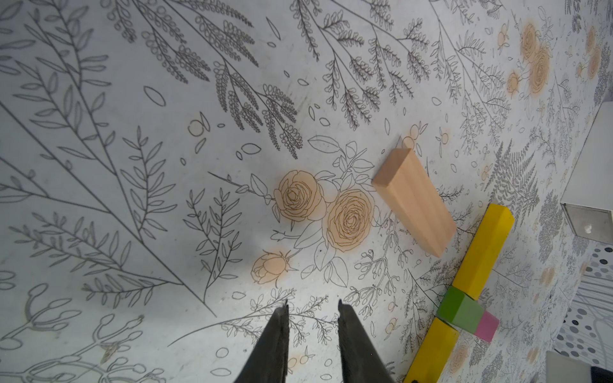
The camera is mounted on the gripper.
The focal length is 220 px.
Q1. Locate the tan wood block with one point. (Use "absent" if it's out of view.)
A1. (414, 202)

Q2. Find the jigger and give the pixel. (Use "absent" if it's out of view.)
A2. absent

